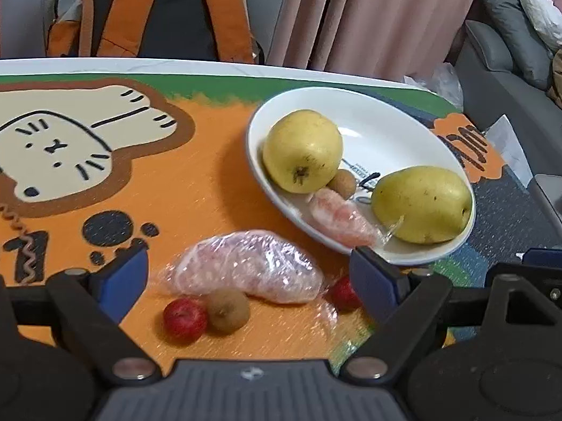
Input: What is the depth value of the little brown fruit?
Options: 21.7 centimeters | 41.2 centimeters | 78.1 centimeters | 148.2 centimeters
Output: 21.7 centimeters
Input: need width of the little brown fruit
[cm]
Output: 2.6 centimeters
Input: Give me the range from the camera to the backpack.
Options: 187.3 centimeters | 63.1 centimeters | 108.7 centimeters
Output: 63.1 centimeters
